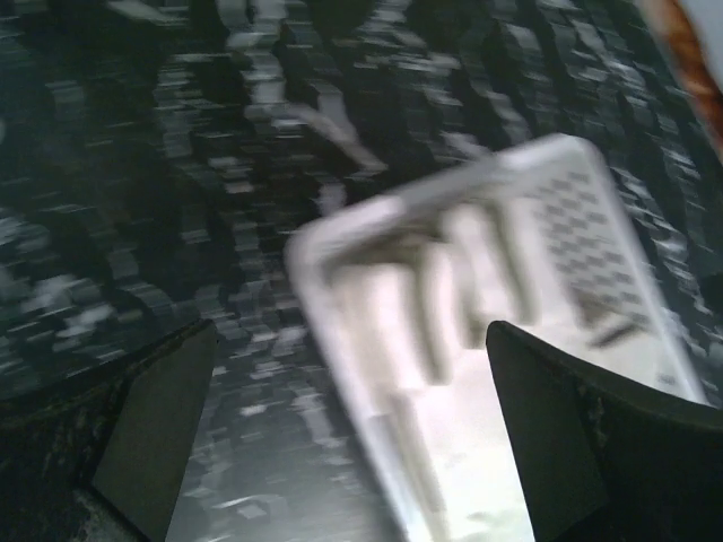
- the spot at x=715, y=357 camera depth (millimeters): 401
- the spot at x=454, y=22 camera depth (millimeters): 378
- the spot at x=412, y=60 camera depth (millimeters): 362
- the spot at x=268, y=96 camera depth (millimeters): 327
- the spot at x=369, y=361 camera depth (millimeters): 276
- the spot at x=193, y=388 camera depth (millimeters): 130
